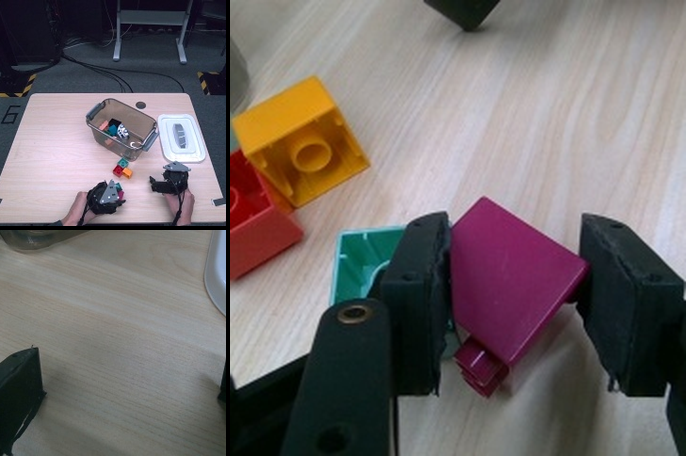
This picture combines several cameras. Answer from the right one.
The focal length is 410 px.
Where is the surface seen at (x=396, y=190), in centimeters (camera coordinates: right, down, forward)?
(-2.2, -1.3, 15.1)

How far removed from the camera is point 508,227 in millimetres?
98

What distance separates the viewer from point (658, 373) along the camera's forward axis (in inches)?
2.85

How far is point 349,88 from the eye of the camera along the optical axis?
0.18 meters

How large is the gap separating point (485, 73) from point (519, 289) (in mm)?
115

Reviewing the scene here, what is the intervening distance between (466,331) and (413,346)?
17 millimetres

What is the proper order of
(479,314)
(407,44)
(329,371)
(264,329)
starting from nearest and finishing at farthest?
(329,371) < (479,314) < (264,329) < (407,44)

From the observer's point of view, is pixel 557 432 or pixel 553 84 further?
pixel 553 84

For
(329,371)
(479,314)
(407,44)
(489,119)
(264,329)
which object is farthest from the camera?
(407,44)

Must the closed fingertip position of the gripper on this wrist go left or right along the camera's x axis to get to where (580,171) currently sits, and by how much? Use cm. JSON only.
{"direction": "right", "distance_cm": 2.7}

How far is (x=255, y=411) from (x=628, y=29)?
0.611ft

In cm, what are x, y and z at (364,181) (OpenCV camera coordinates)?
(-3.5, -1.7, 15.6)

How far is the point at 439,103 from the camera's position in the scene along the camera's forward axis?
0.555 ft

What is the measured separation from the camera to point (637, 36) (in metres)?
0.17

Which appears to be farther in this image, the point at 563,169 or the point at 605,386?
the point at 563,169

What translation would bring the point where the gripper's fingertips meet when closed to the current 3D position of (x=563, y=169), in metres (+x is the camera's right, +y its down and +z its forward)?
(0.021, -0.028, 0.030)

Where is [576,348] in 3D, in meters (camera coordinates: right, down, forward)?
(0.033, 0.034, 0.114)

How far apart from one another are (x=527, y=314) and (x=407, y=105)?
11.6 centimetres

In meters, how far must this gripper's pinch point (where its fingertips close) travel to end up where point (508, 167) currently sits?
0.04

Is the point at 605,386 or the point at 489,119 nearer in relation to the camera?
the point at 605,386

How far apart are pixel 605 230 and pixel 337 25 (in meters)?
0.18

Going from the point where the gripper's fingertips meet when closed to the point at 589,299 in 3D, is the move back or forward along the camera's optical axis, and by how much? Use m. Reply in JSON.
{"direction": "back", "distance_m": 0.022}

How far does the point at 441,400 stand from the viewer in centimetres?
11.4

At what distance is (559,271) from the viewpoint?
8.9 cm

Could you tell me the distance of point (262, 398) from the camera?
65 millimetres

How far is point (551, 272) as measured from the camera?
0.293ft

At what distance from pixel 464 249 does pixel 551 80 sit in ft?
0.33
